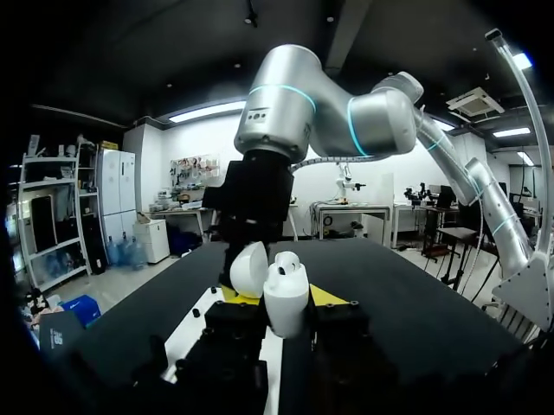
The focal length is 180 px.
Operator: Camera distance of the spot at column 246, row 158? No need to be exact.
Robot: 8 in
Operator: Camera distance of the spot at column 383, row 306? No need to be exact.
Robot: 10 in
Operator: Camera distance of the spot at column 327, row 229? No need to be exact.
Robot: 114 in
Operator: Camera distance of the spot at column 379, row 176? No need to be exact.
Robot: 118 in
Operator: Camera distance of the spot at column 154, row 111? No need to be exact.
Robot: 95 in
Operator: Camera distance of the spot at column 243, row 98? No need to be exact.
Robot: 99 in
